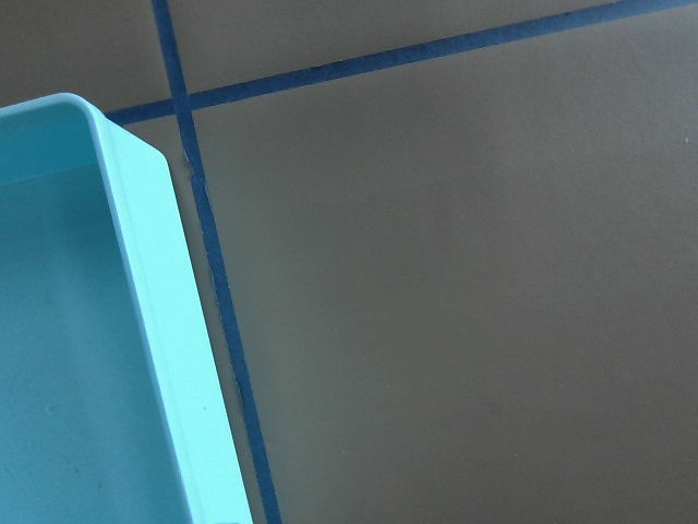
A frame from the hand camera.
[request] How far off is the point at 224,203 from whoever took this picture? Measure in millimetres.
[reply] approximately 328 millimetres
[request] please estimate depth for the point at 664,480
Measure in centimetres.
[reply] approximately 33.8 centimetres
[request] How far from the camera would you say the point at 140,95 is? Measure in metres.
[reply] approximately 0.324 metres
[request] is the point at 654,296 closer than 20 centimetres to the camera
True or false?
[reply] false
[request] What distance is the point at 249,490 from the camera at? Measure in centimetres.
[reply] approximately 34.4 centimetres
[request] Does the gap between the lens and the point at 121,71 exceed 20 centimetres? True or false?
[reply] true
